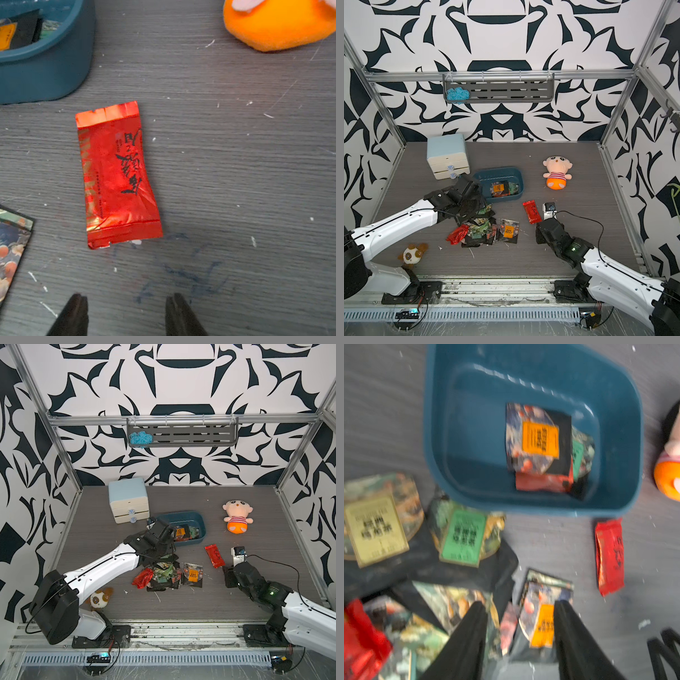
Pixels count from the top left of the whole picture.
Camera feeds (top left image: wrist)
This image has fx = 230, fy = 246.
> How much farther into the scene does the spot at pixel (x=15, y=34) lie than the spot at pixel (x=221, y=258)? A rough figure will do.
5 cm
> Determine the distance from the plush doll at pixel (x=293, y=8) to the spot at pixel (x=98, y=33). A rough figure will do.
17 cm
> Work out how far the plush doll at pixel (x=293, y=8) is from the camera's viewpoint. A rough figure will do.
18 cm
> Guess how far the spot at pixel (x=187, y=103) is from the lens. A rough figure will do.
21 cm
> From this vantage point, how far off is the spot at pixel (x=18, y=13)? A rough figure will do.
25 cm
